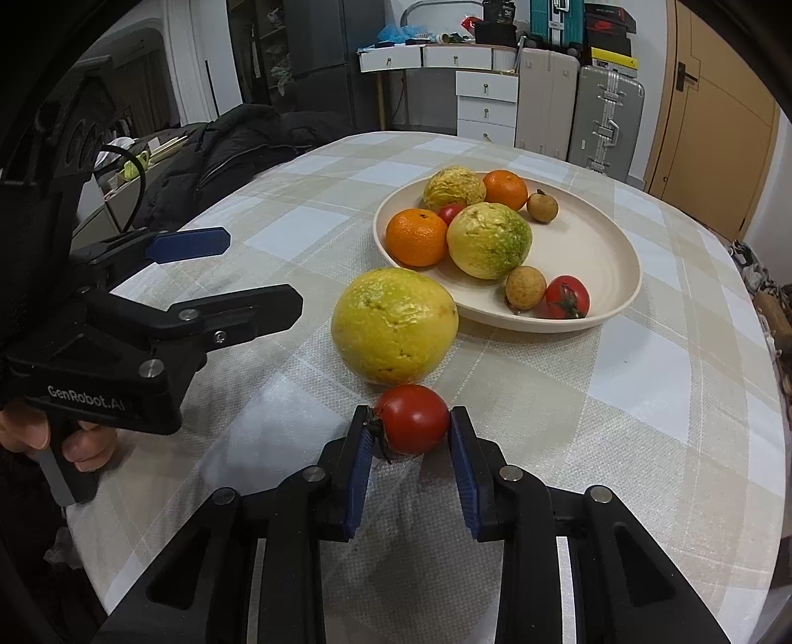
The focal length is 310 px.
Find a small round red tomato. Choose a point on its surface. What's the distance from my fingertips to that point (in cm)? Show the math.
Where the fingertips would meet: pixel (412, 426), depth ≈ 12.9 cm
Small round red tomato: pixel (414, 419), depth ≈ 11.2 cm
Forward = object depth - fingertip depth = 11.2 - 12.9 = -1.7 cm
Right of the fingertips ≈ 0.1 cm
Down from the fingertips ≈ -0.8 cm
Straight-line distance = √(forward² + right² + down²) = √((-1.7)² + 0.1² + (-0.8)²) = 1.9 cm
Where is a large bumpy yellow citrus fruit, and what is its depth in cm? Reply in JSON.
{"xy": [393, 325], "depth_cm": 12.1}
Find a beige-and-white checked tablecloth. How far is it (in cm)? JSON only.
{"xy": [618, 396], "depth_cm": 14.1}
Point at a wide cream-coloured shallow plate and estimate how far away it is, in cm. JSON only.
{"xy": [614, 232], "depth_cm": 20.7}
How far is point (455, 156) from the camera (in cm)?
38.5
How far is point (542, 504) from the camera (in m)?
0.06
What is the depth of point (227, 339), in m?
0.09
